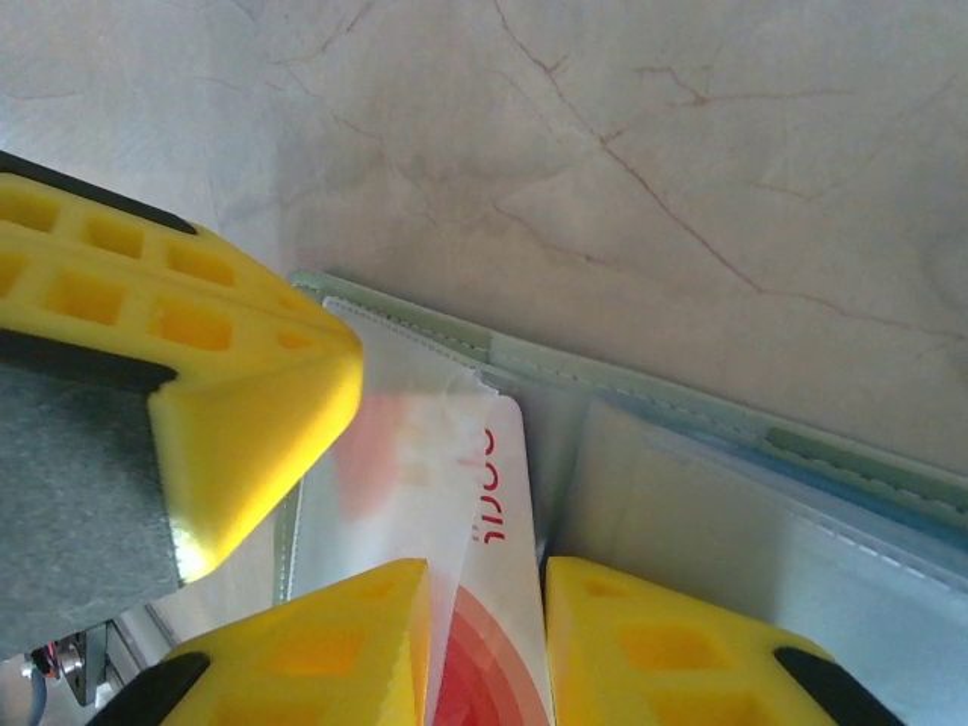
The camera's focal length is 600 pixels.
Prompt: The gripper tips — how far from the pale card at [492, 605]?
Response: I estimate 1.0 cm.

